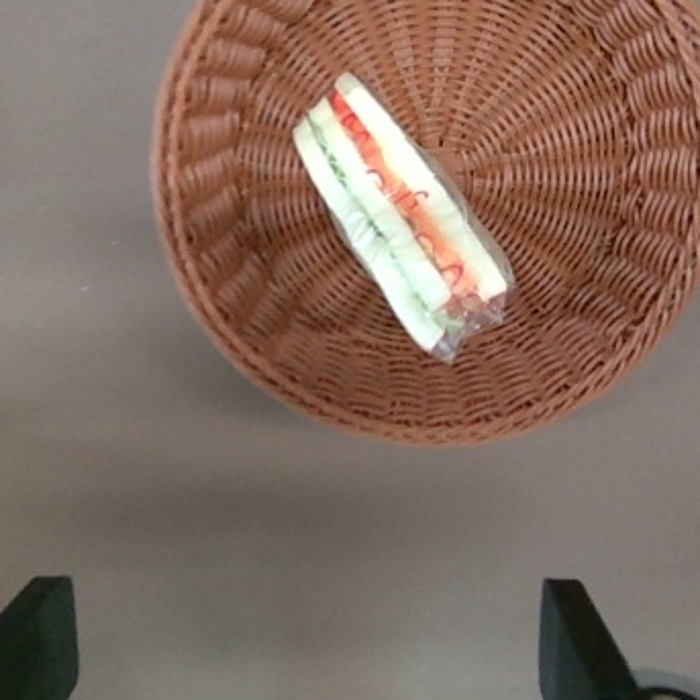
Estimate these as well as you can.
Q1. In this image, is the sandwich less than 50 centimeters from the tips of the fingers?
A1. Yes.

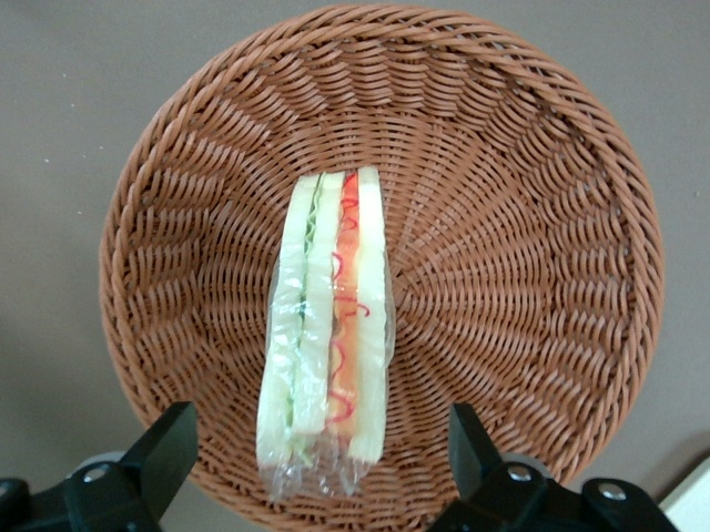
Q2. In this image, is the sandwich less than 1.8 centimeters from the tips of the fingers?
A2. No.

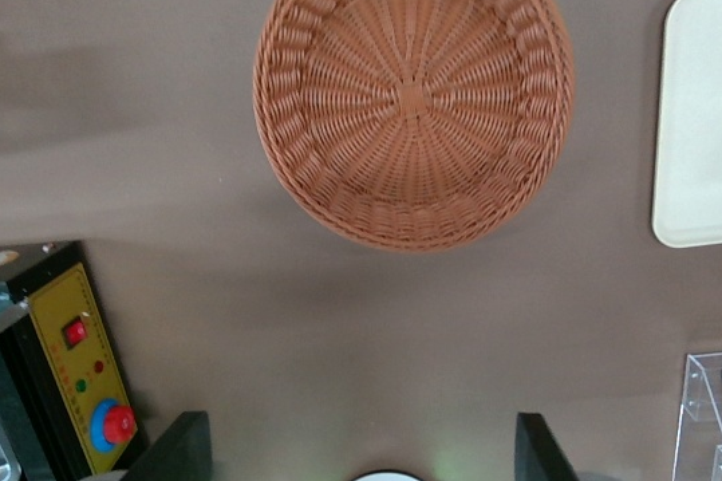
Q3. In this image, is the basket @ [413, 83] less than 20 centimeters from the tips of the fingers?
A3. No.

